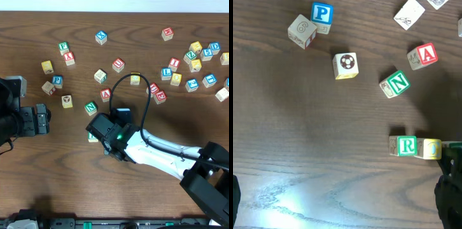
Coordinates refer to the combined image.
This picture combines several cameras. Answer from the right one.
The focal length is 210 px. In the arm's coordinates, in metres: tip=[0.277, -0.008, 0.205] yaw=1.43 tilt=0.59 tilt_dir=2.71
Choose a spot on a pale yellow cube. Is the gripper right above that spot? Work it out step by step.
Pale yellow cube: pixel (429, 149)
Where the gripper would land: (307, 152)
Error right in the image ≈ 0.179 m
Error up in the image ≈ 0.004 m
Image right, in the arm's axes = (cos(yaw), sin(yaw)) = (cos(1.43), sin(1.43)) = (0.140, 0.990)
Image up, in the arm's axes = (-sin(yaw), cos(yaw)) = (-0.990, 0.140)
Move = error right · image right + error up · image up = 0.179 · (0.140, 0.990) + 0.004 · (-0.990, 0.140) = (0.021, 0.178) m
Target = tip + move = (0.277, -0.008) + (0.021, 0.178) = (0.298, 0.170) m
Length of the move = √(0.021² + 0.178²) = 0.179 m
Lined up (within 0.02 m)? 0.179 ≥ 0.02, so no
